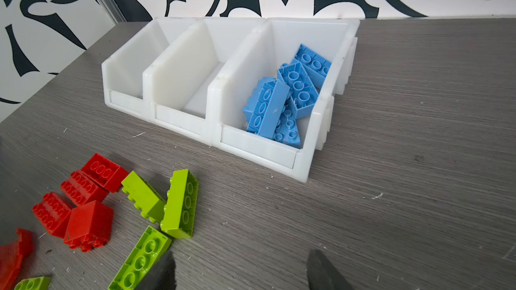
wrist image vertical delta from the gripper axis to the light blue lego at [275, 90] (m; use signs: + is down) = -0.027
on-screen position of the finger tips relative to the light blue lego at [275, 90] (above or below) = below
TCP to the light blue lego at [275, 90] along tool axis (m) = 0.174
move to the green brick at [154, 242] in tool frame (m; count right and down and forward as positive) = [-0.092, 0.105, 0.095]
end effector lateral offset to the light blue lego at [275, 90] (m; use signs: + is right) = 0.040
